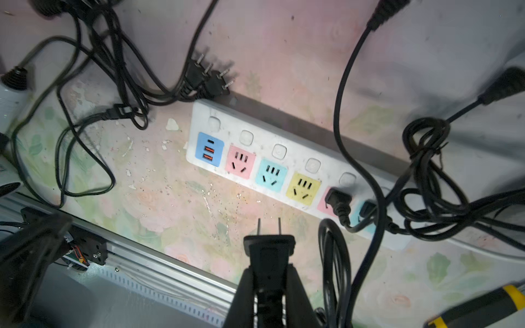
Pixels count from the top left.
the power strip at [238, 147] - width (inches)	3.1
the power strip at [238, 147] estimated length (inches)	9.1
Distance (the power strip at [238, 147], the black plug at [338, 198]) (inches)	5.2
